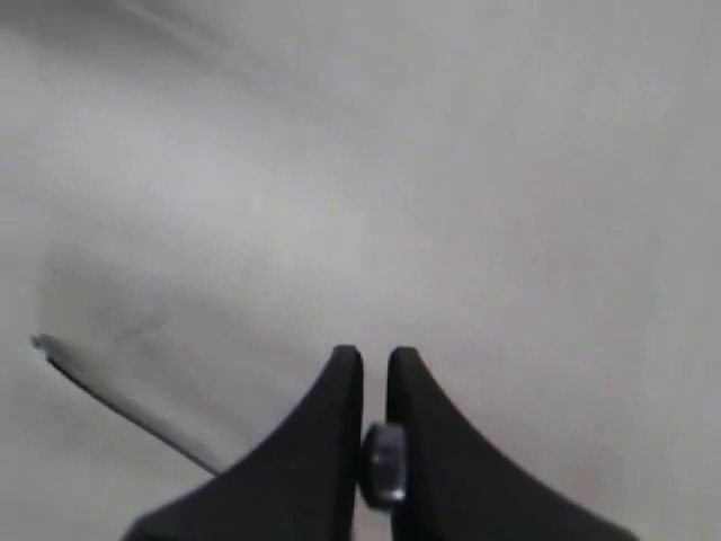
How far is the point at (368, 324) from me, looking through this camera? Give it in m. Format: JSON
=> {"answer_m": 0.284}
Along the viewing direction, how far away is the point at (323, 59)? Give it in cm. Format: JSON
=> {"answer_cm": 26.7}
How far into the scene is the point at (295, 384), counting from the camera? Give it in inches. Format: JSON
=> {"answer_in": 10.7}
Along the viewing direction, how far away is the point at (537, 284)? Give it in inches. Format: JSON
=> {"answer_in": 12.6}
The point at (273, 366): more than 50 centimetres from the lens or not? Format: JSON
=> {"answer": false}
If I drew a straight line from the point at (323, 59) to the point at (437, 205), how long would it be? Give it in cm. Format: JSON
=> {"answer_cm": 9.4}
